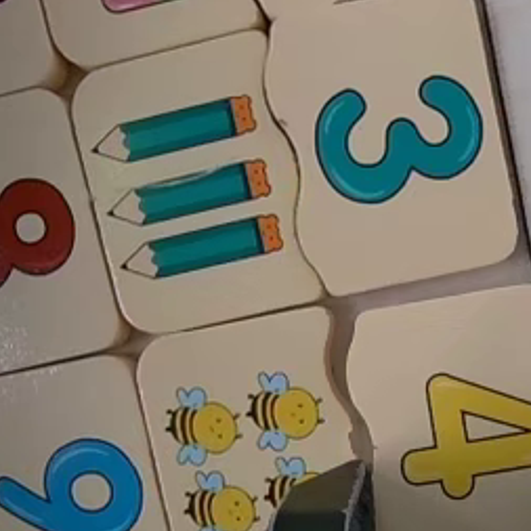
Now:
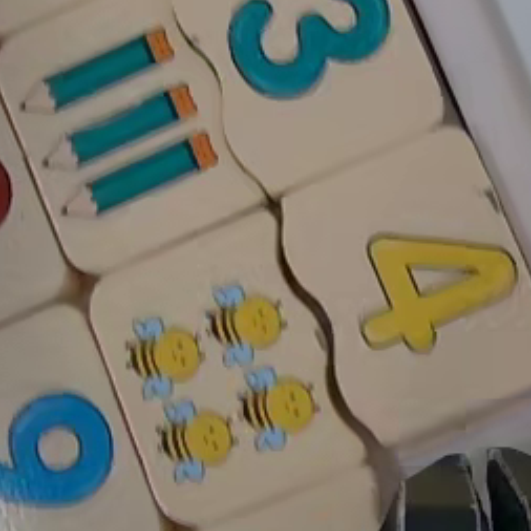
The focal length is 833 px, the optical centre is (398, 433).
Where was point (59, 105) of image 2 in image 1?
[132, 156]
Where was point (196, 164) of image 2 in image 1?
[260, 246]
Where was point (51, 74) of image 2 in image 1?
[128, 121]
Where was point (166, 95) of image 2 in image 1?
[242, 168]
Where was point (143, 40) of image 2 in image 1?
[227, 106]
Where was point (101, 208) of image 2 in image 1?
[161, 271]
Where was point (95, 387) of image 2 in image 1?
[133, 442]
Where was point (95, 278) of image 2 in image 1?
[147, 337]
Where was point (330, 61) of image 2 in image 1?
[415, 173]
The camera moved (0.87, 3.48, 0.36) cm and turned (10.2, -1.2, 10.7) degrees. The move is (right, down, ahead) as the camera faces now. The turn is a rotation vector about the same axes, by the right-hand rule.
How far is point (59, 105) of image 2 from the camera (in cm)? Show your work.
Same point in image 1: (132, 156)
Lens distortion: small
Without the rotation = (132, 156) rotated by (-10.2, 1.2, -10.7) degrees = (129, 363)
Disparity in y = 363 − 105 = 258 px
Pixels from centre = 363 − 433 = -70 px
Depth = (focal length × move down − pixels from centre × move ahead) ÷ disparity = (833 × 3.48 − (-70) × 0.36) ÷ 258 = (2898.84 − (-25.2)) ÷ 258 = 2924.04 ÷ 258 = 11.3 cm
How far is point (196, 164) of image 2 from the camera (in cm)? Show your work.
Same point in image 1: (260, 246)
Lens distortion: small
Without the rotation = (260, 246) rotated by (-10.2, 1.2, -10.7) degrees = (263, 423)
Disparity in y = 423 − 164 = 259 px
Pixels from centre = 423 − 433 = -10 px
Depth = (focal length × move down − pixels from centre × move ahead) ÷ disparity = (833 × 3.48 − (-10) × 0.36) ÷ 259 = (2898.84 − (-3.6)) ÷ 259 = 2902.44 ÷ 259 = 11.2 cm
